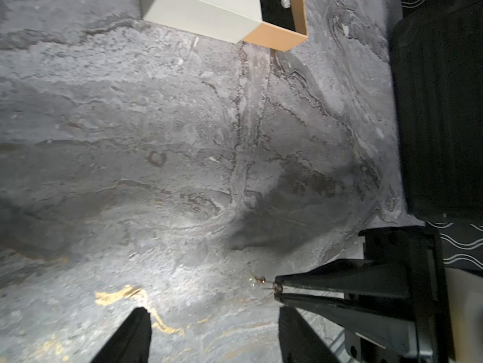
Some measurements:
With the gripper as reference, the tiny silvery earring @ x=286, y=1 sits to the right.
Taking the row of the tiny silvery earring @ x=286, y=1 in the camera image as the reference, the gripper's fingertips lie below it.
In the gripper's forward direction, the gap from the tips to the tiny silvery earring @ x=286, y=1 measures 23 cm.
